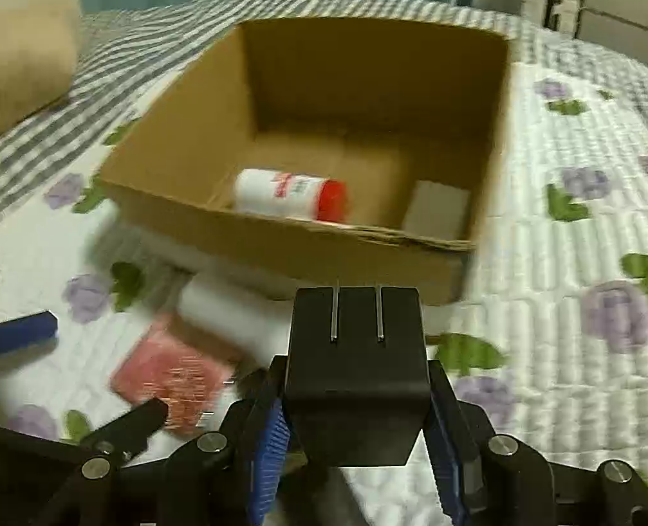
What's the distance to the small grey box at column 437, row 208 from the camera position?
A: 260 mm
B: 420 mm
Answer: A: 260 mm
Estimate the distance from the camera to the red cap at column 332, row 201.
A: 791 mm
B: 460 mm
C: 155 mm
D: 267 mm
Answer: D: 267 mm
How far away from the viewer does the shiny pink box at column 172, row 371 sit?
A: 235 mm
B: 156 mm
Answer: A: 235 mm
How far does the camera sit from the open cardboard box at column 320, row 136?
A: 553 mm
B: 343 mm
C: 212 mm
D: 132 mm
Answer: B: 343 mm
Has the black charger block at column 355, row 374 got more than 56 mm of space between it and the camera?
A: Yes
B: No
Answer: A: Yes
